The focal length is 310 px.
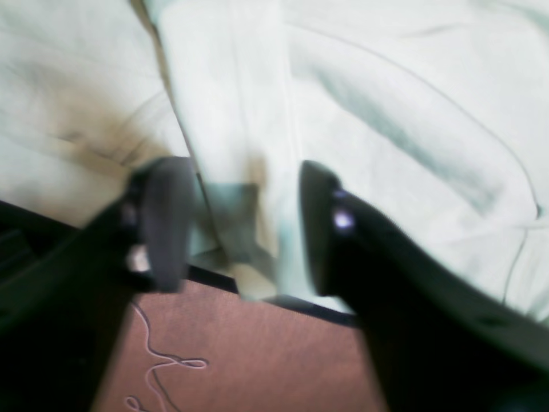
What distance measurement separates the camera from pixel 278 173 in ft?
0.453

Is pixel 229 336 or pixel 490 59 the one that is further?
pixel 229 336

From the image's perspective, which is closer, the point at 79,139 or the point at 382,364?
the point at 382,364

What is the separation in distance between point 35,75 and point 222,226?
0.121 m

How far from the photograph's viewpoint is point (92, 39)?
5.61 inches

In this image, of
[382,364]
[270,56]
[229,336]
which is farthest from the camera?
[229,336]

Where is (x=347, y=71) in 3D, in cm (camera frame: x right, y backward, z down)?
(2.9, -13.0, -5.4)

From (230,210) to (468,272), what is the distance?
0.402 feet

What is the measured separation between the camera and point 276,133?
0.451 ft

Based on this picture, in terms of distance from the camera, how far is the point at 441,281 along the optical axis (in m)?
0.066

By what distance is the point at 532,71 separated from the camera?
0.142m

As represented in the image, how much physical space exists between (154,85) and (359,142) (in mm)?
101

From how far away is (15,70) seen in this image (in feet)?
0.470

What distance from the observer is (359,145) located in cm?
14.4

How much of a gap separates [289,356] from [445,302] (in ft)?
0.543

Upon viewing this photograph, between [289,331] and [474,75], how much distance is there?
163 mm

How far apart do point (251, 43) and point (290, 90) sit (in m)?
0.025

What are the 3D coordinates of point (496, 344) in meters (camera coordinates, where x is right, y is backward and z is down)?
(0.034, -0.052, 0.021)

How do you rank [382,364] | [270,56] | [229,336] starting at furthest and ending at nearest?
[229,336] > [270,56] > [382,364]

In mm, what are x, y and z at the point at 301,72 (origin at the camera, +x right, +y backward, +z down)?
(11, -132, -55)

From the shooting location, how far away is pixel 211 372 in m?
0.206

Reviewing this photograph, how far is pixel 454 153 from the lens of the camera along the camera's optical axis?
141 mm

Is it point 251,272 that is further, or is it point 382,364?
point 251,272
